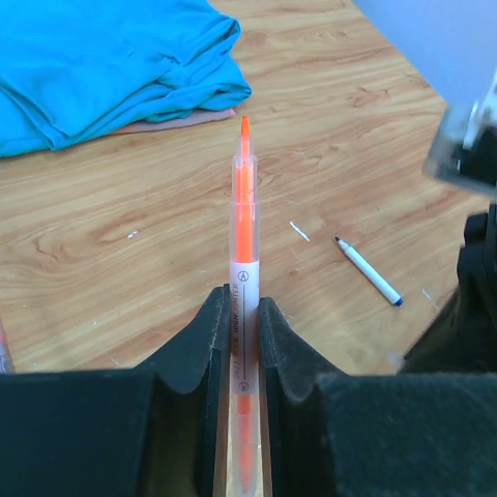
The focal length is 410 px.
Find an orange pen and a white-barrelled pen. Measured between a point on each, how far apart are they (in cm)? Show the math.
Orange pen: pixel (244, 254), depth ≈ 12.9 cm
White-barrelled pen: pixel (380, 284), depth ≈ 38.1 cm
Gap across the image ≈ 13.0 cm
Depth gap = 38.1 - 12.9 = 25.2 cm
Straight-line distance = sqrt(gap across the image^2 + depth gap^2) = sqrt(13.0^2 + 25.2^2) = 28.4 cm
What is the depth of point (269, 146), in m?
0.437
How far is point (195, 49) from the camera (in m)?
0.425
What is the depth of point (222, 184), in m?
0.391
